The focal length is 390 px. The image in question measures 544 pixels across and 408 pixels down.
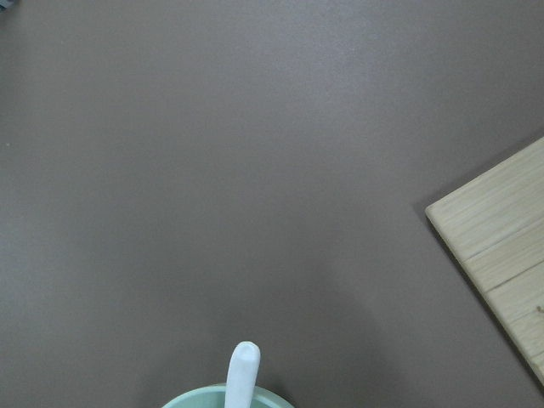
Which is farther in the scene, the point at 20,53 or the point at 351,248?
the point at 20,53

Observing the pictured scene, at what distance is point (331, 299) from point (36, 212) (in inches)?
11.12

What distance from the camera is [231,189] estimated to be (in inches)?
12.50

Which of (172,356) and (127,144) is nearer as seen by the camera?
(172,356)

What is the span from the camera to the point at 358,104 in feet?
0.98

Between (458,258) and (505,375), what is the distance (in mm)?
80

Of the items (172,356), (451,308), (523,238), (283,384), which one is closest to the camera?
(523,238)

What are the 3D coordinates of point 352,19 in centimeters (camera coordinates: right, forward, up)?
(6.2, 30.6, 14.3)

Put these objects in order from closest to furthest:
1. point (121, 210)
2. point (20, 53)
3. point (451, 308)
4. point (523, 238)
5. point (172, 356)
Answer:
point (523, 238)
point (451, 308)
point (172, 356)
point (121, 210)
point (20, 53)

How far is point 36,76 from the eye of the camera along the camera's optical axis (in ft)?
1.26

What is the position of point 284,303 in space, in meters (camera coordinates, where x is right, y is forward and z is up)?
(0.008, 0.296, -0.076)

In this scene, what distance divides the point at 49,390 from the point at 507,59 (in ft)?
1.48

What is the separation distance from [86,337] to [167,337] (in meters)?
0.08

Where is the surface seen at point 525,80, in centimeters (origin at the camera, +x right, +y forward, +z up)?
(17.4, 26.9, 8.4)

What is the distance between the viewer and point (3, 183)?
0.38m

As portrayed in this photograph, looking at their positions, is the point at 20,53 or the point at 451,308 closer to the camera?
the point at 451,308

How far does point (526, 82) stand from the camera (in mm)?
269

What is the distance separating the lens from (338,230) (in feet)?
0.96

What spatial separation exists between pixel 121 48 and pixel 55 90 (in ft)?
0.26

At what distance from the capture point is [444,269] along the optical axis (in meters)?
0.27

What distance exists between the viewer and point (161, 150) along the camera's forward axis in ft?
1.11

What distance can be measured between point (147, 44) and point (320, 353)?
0.984 ft

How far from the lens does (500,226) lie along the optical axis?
0.25 meters
